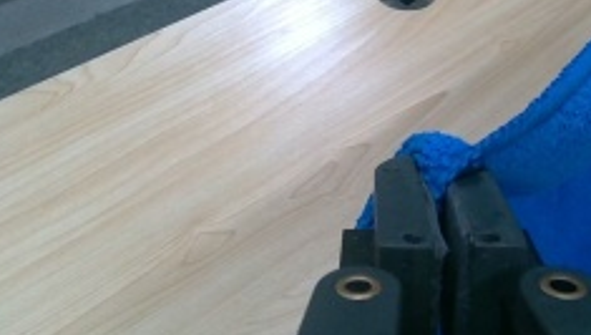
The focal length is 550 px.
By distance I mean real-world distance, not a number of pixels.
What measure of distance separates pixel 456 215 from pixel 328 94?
292 mm

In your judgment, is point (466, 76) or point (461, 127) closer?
point (461, 127)

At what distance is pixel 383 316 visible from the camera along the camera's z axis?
6.5 centimetres

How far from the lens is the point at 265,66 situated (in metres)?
0.395

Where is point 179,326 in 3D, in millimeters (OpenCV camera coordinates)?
(-55, 78, 277)

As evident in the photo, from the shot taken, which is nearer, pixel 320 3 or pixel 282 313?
pixel 282 313

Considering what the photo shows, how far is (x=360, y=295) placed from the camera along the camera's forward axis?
0.229ft

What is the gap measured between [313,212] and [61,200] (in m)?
0.144

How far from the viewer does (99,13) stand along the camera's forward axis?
1437 millimetres

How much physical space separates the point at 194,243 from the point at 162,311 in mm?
40

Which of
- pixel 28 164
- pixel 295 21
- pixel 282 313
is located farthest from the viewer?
pixel 295 21

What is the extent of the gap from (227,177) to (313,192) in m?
0.052

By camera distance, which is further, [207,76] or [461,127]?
[207,76]

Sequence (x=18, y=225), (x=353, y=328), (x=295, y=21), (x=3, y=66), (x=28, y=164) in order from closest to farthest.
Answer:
(x=353, y=328), (x=18, y=225), (x=28, y=164), (x=295, y=21), (x=3, y=66)

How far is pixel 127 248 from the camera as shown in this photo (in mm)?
309

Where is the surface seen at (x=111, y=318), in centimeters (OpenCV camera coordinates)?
(-8.9, 7.5, 28.4)

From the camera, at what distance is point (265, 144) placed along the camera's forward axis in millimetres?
348

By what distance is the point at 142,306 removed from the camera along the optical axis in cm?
28.7

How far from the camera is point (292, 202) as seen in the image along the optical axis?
31.8 centimetres

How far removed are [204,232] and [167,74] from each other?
0.452 feet

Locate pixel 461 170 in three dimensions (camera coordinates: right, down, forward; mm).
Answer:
(32, 0, 103)

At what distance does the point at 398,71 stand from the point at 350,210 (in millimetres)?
123

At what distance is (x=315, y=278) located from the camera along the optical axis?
0.286 metres
